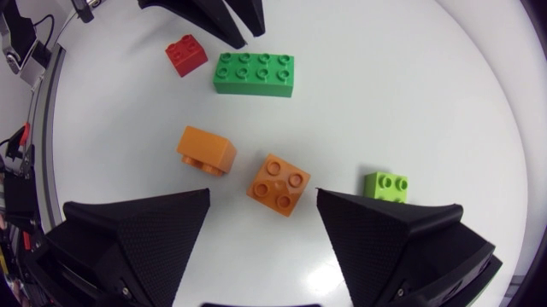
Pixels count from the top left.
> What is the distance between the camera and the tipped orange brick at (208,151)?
11.6 centimeters
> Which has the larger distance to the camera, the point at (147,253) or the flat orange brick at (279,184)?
the flat orange brick at (279,184)
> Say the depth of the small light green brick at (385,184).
12.0 centimeters
